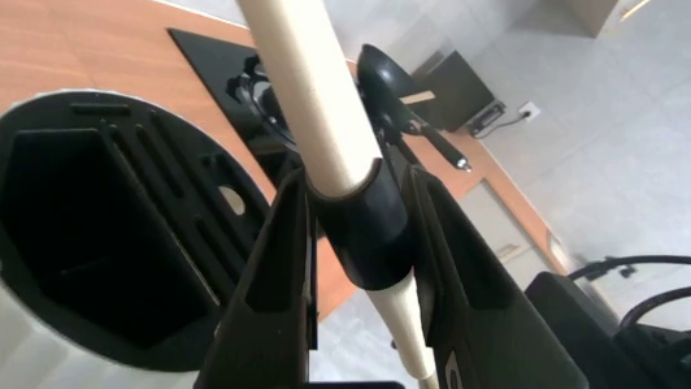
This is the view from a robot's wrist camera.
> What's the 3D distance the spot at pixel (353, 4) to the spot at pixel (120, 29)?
64.4 cm
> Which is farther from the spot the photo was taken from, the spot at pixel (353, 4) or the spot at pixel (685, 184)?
the spot at pixel (685, 184)
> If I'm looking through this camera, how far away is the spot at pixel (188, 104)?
57.3 cm
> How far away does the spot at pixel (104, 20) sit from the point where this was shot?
53.8 cm
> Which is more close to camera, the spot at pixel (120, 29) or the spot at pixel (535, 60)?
the spot at pixel (120, 29)
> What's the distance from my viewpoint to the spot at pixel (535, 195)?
200.1 cm
